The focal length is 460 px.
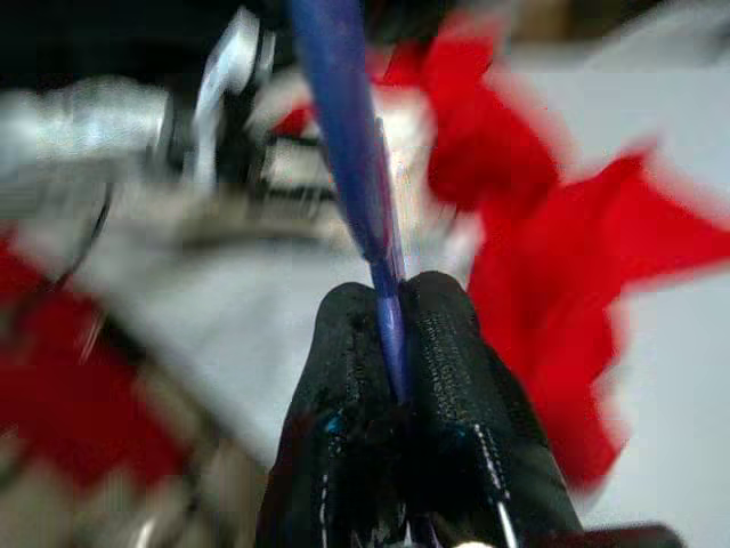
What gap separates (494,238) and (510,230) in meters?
0.016

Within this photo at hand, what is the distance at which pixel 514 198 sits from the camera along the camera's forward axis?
40.3 cm

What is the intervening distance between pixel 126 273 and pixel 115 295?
3.4 cm

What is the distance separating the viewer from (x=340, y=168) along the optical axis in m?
0.061

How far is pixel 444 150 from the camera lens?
44.3 cm

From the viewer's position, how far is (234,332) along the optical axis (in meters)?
0.353

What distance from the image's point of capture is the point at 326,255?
0.412m

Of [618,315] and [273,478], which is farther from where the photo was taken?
[618,315]

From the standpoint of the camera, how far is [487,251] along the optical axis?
35.7cm

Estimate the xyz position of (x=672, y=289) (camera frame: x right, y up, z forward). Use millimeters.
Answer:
(203, -13, 304)

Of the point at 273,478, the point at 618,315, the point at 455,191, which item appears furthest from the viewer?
the point at 455,191

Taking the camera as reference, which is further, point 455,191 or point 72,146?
point 455,191

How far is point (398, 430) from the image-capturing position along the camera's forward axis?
2.51 inches

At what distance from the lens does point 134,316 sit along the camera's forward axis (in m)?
0.396

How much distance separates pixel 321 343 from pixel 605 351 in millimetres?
248

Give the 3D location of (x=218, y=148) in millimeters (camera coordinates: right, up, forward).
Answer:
(-97, 81, 308)

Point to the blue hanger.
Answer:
[342,126]

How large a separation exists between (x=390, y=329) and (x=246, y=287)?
0.344 meters
